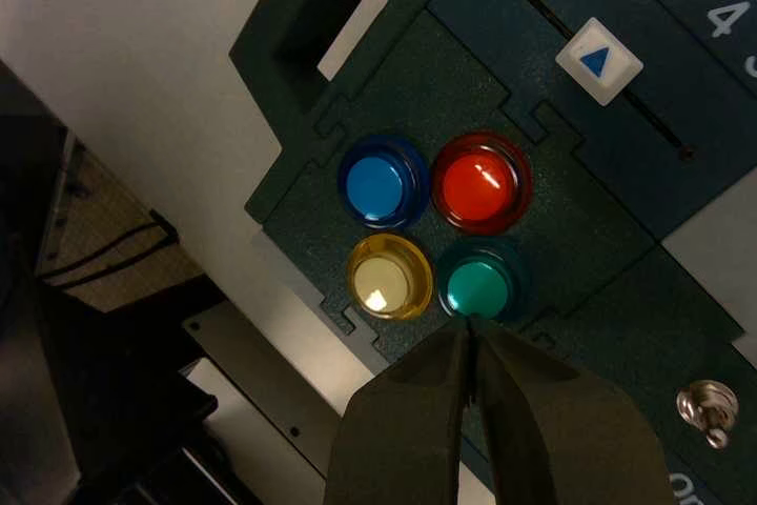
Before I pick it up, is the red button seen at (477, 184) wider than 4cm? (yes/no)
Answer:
no
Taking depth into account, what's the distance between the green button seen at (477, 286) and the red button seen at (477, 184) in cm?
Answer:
Roughly 3.4cm in a straight line.
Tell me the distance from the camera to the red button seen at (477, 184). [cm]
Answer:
I'd say 13.9cm.
